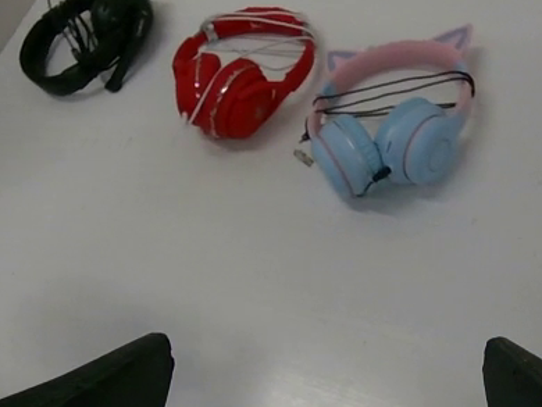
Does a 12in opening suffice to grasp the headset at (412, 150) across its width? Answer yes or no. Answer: Yes.
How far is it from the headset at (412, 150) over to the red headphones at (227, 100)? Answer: I get 8.5in.
